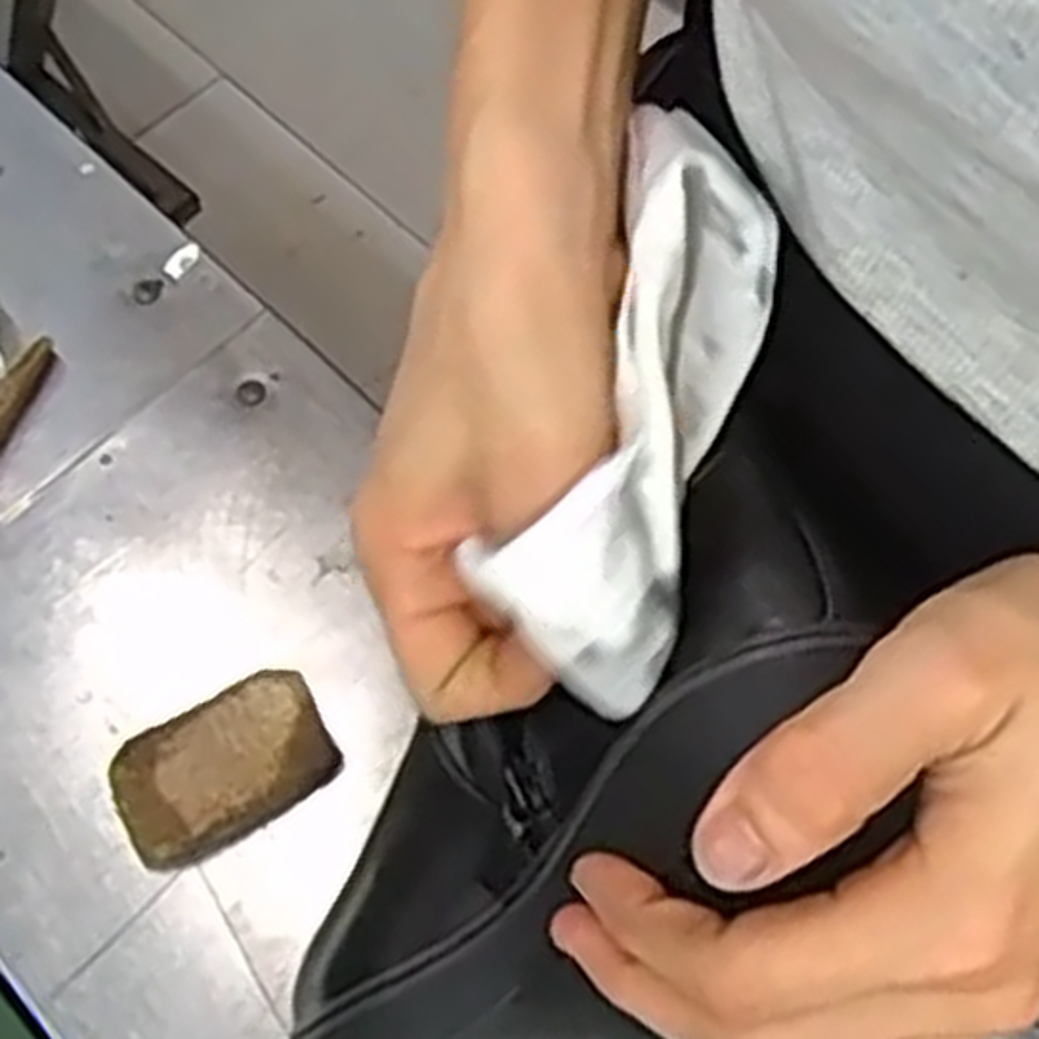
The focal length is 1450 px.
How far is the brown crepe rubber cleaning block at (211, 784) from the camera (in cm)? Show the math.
Edge pixels: (119, 821), (321, 714)
Actual size ≈ 7.8 cm
Size in pixels = sqrt((321 - 119)^2 + (821 - 714)^2) = 229 px
Distance = focal length * actual size / size in pixels = 1450 * 7.8 / 229 = 49.4 cm
